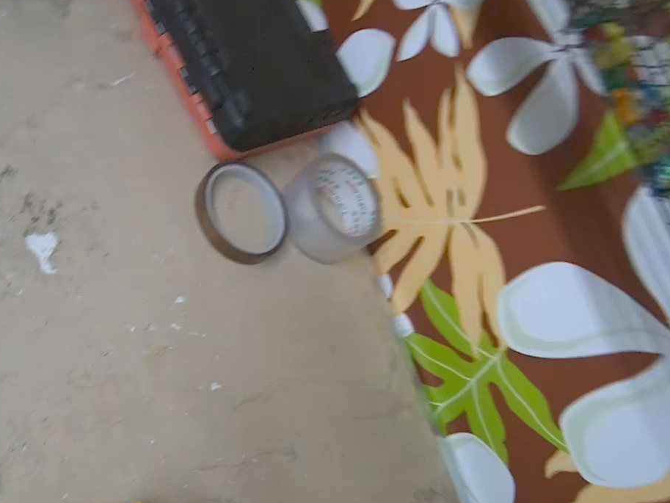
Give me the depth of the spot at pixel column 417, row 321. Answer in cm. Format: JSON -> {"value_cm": 57.2}
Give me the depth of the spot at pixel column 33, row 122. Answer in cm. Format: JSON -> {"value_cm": 35.5}
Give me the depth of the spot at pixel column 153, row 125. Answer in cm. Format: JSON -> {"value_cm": 43.2}
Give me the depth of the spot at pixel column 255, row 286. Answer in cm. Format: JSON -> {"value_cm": 44.4}
